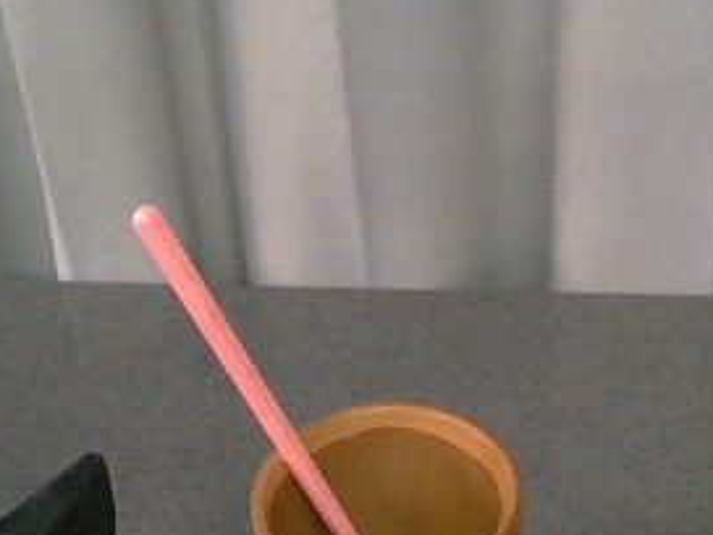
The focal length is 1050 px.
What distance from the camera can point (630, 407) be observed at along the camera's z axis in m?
0.537

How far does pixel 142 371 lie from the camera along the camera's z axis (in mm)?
588

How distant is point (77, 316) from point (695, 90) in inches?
15.07

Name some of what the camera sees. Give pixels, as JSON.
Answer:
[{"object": "chopstick", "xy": [247, 386]}]

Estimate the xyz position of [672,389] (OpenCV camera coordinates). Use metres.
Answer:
(0.169, 0.065, 0.548)

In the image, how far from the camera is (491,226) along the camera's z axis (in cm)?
66.1

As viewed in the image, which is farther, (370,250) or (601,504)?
(370,250)

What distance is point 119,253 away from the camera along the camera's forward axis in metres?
0.668

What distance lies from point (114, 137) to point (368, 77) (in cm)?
15.9

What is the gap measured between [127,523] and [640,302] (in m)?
0.319

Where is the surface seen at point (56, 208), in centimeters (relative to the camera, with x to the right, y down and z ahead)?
(-18.1, -3.6, 64.9)

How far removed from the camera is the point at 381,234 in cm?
63.6

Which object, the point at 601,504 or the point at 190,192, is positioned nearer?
the point at 601,504

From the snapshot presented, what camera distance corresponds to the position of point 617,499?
481 millimetres

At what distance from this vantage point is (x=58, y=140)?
0.621 metres

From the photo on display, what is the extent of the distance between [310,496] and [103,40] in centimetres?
36.6

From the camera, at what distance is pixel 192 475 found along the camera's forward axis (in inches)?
20.15

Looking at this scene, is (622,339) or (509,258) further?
(509,258)
